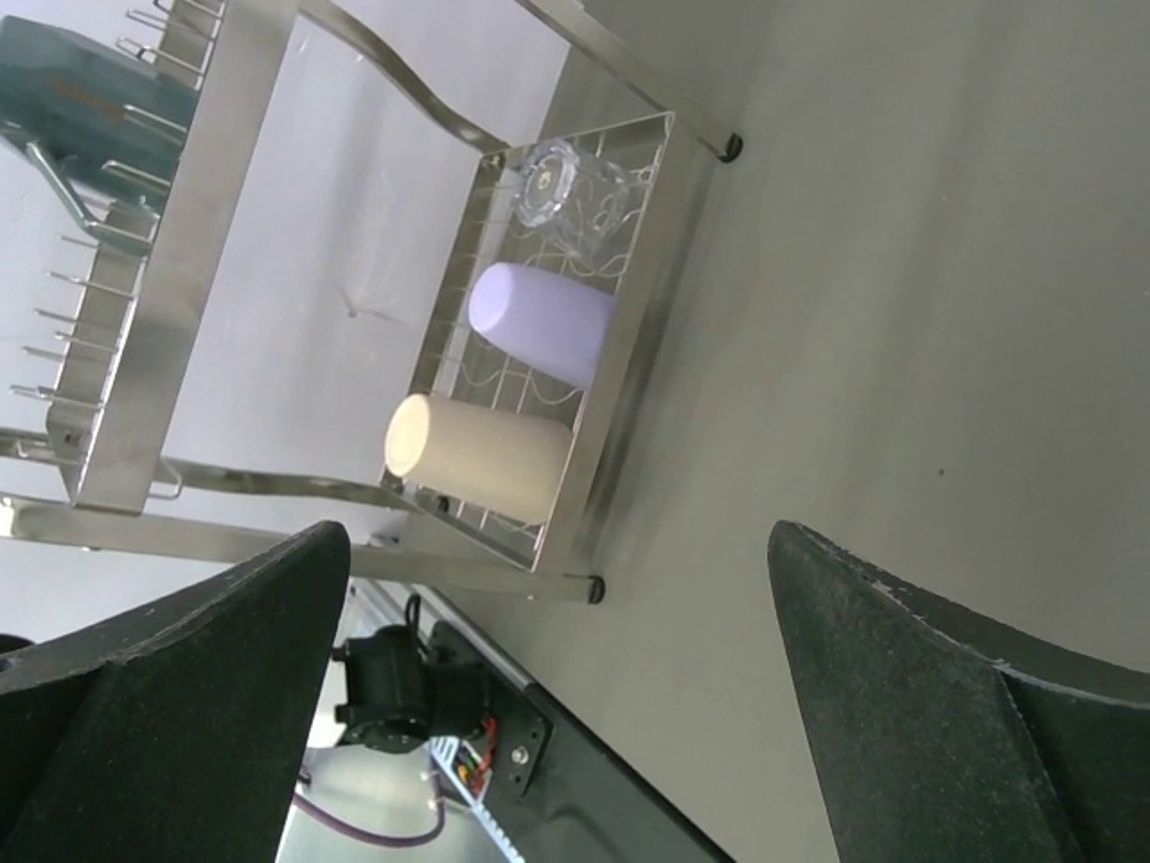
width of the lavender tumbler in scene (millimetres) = 66
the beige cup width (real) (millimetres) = 68
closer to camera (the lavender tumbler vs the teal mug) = teal mug
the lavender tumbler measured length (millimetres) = 104
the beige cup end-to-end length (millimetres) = 130
